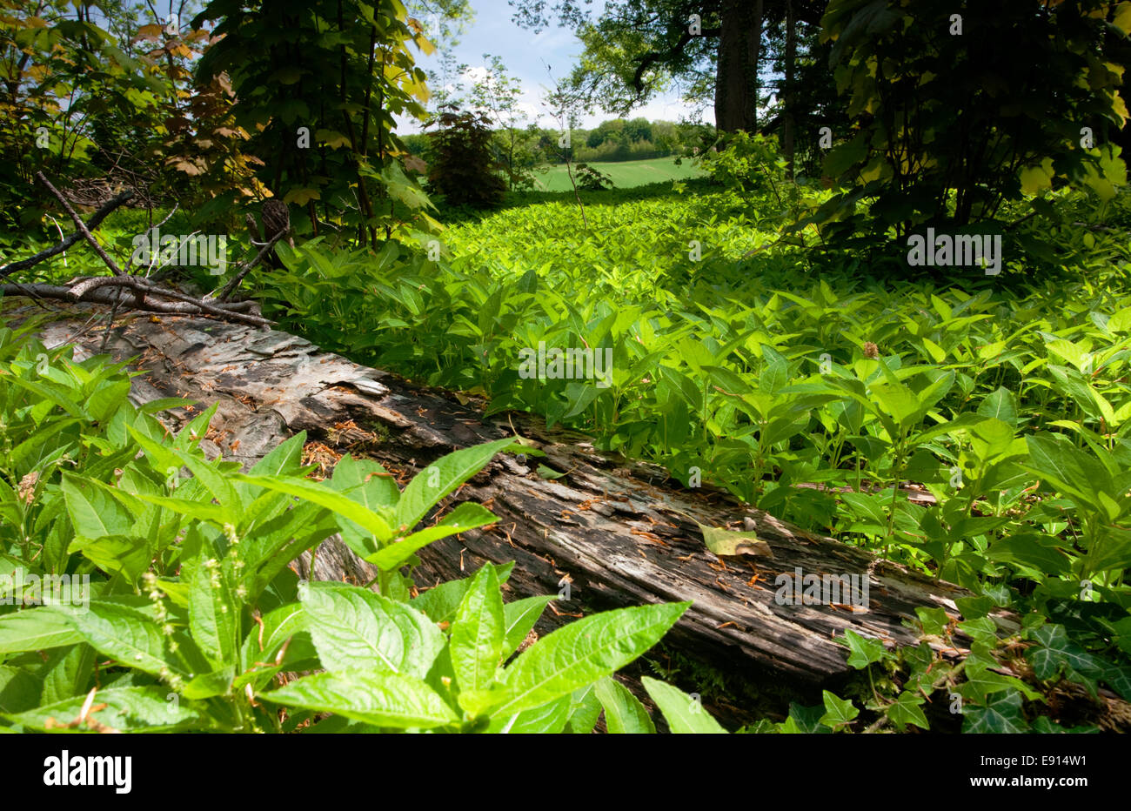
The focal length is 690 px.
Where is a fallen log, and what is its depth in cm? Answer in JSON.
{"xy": [538, 513], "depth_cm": 88.1}
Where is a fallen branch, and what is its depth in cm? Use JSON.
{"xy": [80, 225], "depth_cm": 136.7}
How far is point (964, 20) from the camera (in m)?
1.74
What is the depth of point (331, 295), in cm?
144.8
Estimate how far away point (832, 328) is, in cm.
124.1
